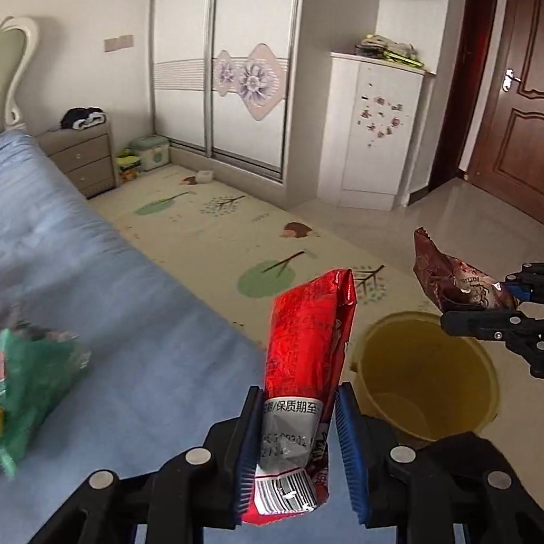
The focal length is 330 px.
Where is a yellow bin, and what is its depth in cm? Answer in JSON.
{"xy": [425, 380], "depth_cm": 72.4}
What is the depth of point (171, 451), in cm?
16.1
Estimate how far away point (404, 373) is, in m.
0.743
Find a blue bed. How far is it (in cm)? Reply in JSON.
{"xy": [35, 258], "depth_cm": 28.5}
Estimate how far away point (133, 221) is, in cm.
127.9
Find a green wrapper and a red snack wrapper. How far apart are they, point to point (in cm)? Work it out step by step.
Green wrapper: pixel (29, 380), depth ≈ 14.8 cm
Red snack wrapper: pixel (307, 364), depth ≈ 11.2 cm
Difference in the image plane ≈ 17.3 cm
Depth difference = 14.8 − 11.2 = 3.6 cm
Distance = √(difference in the image plane² + depth difference²) = √(17.3² + 3.6²) = 17.7 cm
